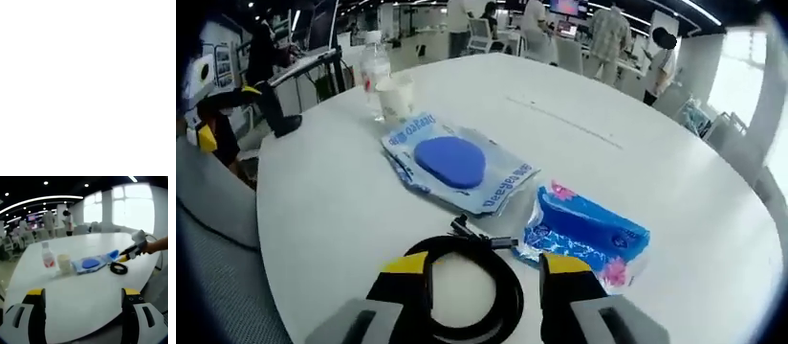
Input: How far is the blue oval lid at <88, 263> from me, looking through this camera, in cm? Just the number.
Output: 42.8
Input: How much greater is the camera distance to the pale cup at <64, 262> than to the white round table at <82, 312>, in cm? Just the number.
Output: 13.7
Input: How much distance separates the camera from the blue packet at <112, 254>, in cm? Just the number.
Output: 49.0
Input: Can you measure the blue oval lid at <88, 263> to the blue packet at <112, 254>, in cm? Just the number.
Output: 19.3
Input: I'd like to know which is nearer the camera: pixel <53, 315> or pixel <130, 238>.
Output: pixel <53, 315>
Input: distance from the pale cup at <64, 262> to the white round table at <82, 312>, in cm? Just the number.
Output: 22.5
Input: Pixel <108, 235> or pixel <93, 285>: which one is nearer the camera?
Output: pixel <93, 285>
